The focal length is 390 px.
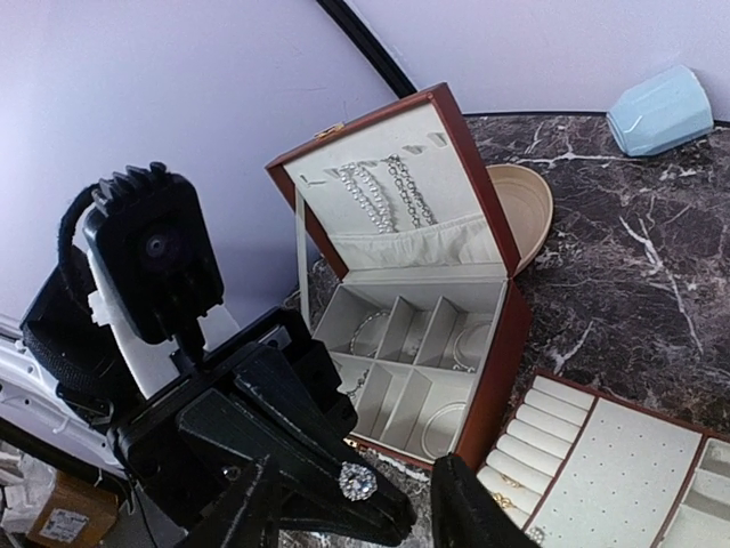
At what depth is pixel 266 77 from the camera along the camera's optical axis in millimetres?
610

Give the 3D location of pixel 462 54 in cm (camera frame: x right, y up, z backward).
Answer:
(17.6, 36.0, -55.4)

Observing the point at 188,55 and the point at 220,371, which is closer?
the point at 220,371

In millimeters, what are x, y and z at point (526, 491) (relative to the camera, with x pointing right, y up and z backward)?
(126, -159, -238)

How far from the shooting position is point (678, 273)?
0.264 metres

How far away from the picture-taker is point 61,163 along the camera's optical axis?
1.562ft

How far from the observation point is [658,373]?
0.776ft

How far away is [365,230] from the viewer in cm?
42.1

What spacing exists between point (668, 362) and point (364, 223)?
12.73 inches

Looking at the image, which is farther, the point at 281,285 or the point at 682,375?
the point at 281,285

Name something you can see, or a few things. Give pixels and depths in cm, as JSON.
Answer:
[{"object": "small sparkling silvery stud", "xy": [358, 482], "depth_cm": 7.8}, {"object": "cream round dish", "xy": [526, 199], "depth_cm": 42.8}, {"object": "cream-lined tray", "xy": [616, 456], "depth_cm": 21.0}]

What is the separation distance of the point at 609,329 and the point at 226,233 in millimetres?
586

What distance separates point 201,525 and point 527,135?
0.586 meters

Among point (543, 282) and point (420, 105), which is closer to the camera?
point (420, 105)

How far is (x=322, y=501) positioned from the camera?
0.097 m

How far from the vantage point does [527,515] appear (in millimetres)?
226

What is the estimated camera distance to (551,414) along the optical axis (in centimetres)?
26.4

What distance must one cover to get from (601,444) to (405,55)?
2.249ft
